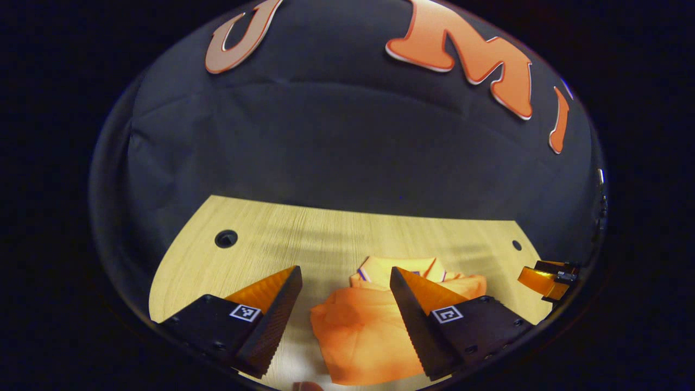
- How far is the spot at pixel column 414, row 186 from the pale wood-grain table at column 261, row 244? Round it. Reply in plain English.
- The distance is about 38 cm.
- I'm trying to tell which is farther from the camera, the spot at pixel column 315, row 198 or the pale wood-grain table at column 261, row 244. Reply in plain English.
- Looks like the spot at pixel column 315, row 198.
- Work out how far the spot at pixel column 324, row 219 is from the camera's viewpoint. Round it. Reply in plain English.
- Looks like 43 cm.
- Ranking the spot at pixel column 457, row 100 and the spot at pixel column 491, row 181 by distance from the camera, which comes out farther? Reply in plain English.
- My answer is the spot at pixel column 491, row 181.
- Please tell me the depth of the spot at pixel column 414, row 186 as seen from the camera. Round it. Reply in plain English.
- The spot at pixel column 414, row 186 sits about 39 cm away.
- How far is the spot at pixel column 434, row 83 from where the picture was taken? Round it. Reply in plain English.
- The spot at pixel column 434, row 83 sits about 22 cm away.
